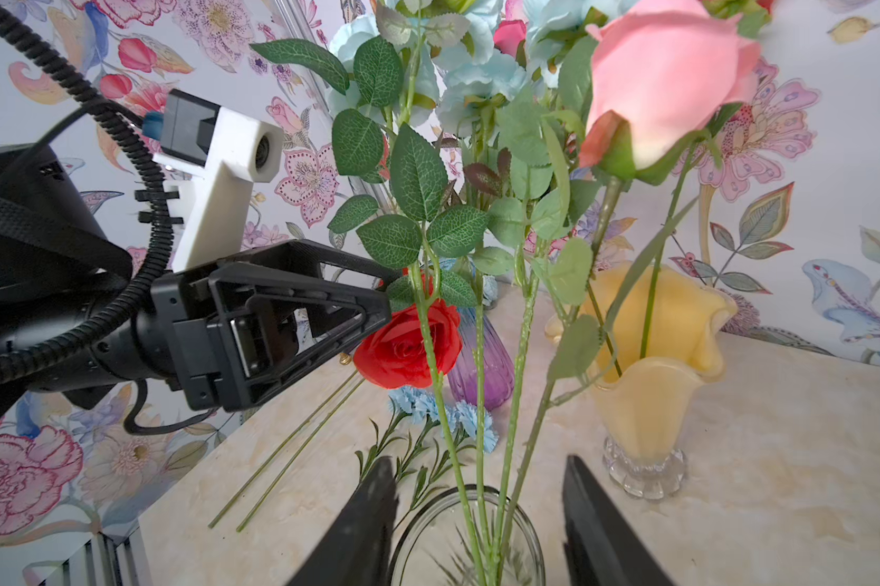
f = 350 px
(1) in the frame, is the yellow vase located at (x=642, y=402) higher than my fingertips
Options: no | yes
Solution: yes
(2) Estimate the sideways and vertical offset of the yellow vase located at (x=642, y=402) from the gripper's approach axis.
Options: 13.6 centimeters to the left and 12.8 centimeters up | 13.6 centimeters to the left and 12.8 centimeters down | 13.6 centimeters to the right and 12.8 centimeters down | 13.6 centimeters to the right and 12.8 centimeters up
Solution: 13.6 centimeters to the right and 12.8 centimeters down
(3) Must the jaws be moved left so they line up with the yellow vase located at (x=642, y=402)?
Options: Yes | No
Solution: No
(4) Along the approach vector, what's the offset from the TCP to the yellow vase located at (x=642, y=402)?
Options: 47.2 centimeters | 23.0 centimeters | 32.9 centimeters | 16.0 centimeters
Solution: 16.0 centimeters
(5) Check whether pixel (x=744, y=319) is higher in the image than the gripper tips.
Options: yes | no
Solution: yes
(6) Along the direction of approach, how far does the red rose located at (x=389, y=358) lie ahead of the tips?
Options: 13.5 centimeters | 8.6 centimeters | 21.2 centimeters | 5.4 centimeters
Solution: 13.5 centimeters
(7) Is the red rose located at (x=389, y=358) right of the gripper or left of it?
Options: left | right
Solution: left
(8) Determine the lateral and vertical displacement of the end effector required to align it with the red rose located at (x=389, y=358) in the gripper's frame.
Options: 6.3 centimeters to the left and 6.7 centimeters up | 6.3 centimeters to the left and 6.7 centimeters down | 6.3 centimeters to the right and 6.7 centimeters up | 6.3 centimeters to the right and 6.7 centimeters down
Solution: 6.3 centimeters to the left and 6.7 centimeters down
